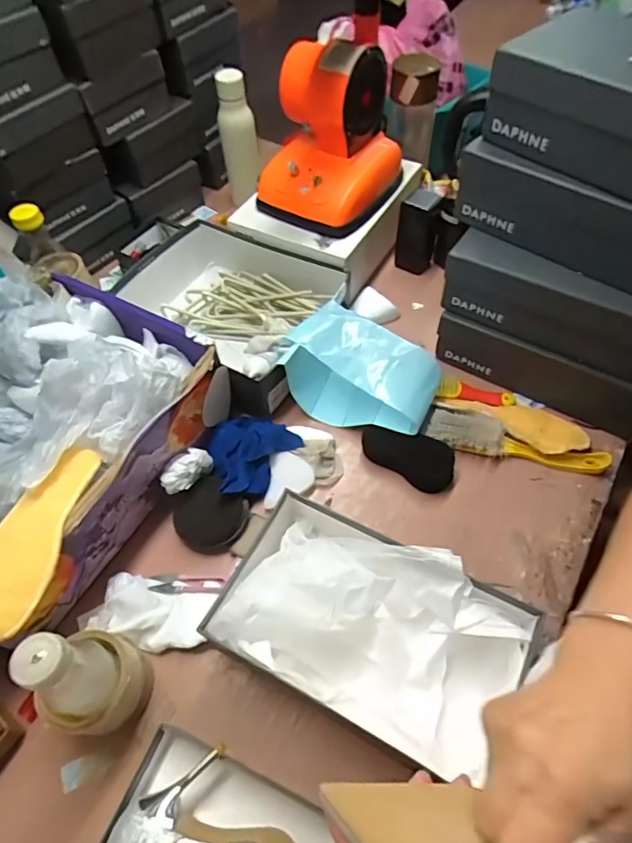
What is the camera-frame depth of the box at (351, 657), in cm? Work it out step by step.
Edges: (257, 538), (513, 689)
True size across the view ≈ 31.1 cm
Apparent size = sqrt((513 - 257)^2 + (689 - 538)^2) = 297 px
Focal length ≈ 500 px
Distance = focal length * true size / apparent size = 500 * 31.1 / 297 = 52.4 cm
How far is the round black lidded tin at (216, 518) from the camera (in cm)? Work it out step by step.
Edges: (240, 496), (196, 552)
True size across the view ≈ 9.2 cm
Apparent size = sqrt((240 - 196)^2 + (552 - 496)^2) = 71 px
Distance = focal length * true size / apparent size = 500 * 9.2 / 71 = 64.8 cm
